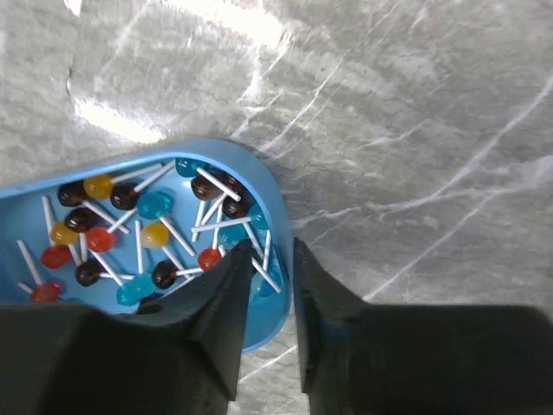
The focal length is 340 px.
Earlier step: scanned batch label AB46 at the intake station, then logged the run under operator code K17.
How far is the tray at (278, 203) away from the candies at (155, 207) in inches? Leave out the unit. 2.5
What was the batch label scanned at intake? The batch label was AB46.
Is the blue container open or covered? Open, no cover on it.
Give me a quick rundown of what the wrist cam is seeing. A blue container with a rounded end sits on a grey marbled surface, holding a jumble of small lollipop-like items with white sticks and red, yellow, teal and dark brown heads. The dark gripper fingers come in from the bottom of the frame, over the container's edge. The surface to the right is clear.
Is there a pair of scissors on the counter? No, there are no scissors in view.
